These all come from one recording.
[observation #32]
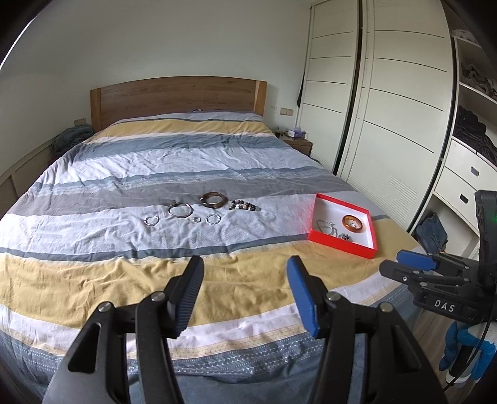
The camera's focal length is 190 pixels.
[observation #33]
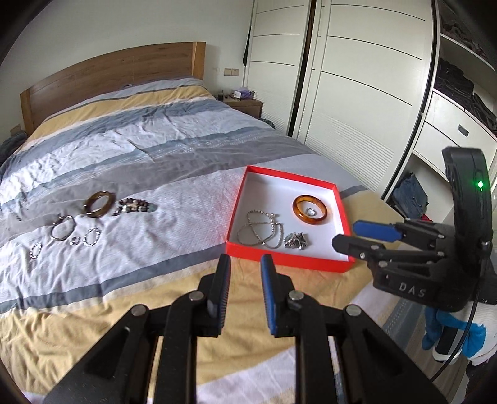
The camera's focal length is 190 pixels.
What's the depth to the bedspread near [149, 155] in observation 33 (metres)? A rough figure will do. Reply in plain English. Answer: In camera coordinates, the bedspread near [149, 155] in observation 33 has a depth of 0.48 m.
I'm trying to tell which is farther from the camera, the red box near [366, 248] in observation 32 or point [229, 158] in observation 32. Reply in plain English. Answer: Of the red box near [366, 248] in observation 32 and point [229, 158] in observation 32, the more remote from the camera is point [229, 158] in observation 32.
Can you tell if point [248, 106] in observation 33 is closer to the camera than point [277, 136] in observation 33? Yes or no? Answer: No.
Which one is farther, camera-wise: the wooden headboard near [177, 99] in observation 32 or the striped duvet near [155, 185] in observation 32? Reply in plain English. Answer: Depth comparison of the wooden headboard near [177, 99] in observation 32 and the striped duvet near [155, 185] in observation 32: the farther is the wooden headboard.
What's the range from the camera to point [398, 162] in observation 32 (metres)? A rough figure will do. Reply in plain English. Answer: Point [398, 162] in observation 32 is at a depth of 1.00 m.
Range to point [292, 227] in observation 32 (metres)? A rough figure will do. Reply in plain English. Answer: The depth at point [292, 227] in observation 32 is 0.51 m.
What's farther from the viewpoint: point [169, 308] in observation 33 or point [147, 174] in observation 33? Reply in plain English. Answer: Given point [169, 308] in observation 33 and point [147, 174] in observation 33, the farther one from the lens is point [147, 174] in observation 33.
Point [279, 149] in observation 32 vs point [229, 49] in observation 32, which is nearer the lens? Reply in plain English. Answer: When point [279, 149] in observation 32 and point [229, 49] in observation 32 are compared by distance to the camera, the closer is point [279, 149] in observation 32.
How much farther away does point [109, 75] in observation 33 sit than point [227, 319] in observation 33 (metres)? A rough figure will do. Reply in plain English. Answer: The depth gap between point [227, 319] in observation 33 and the farther point [109, 75] in observation 33 is 0.76 m.
